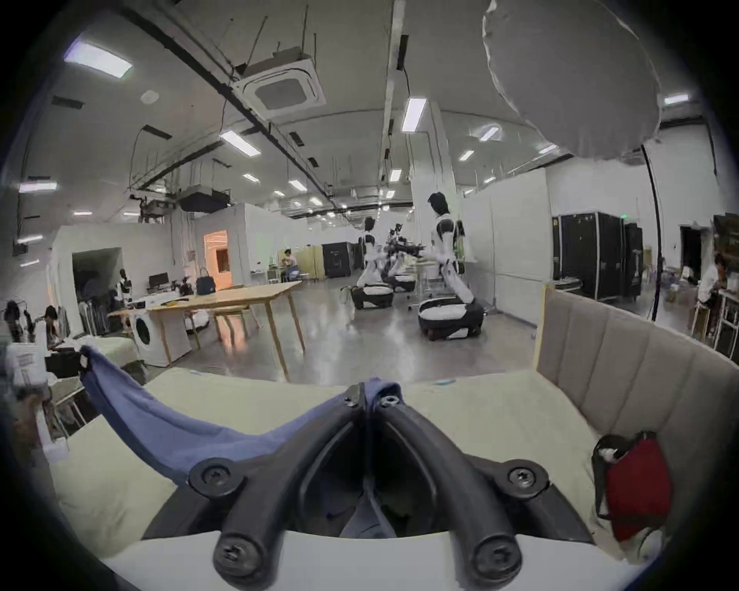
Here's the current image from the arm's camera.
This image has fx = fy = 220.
depth margin pixel (500, 237) over pixel (358, 358): 1.3ft
3D dist pixel (358, 358) to pixel (500, 237): 7.5ft
extra camera distance pixel (367, 108) compared to pixel (310, 354): 7.7ft
pixel (465, 339) depth from viewpoint: 7.0ft
pixel (504, 208) vs pixel (312, 318) nearer camera: Pixel (504, 208)
